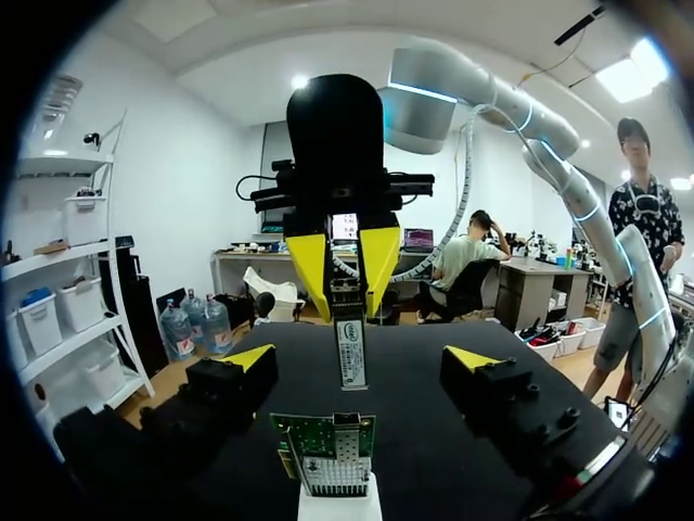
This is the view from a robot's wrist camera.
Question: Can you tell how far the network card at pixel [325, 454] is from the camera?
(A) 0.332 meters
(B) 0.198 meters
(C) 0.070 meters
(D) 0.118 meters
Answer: (D)

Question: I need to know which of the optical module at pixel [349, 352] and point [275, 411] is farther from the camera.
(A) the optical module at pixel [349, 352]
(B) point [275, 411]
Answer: (B)

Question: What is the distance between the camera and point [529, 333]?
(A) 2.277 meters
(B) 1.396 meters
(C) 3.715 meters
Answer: (B)

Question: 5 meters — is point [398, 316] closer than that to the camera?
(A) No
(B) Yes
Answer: (B)

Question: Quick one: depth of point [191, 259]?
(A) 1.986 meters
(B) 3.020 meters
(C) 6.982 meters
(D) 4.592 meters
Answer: (A)

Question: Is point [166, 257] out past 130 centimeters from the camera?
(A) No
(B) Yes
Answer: (B)

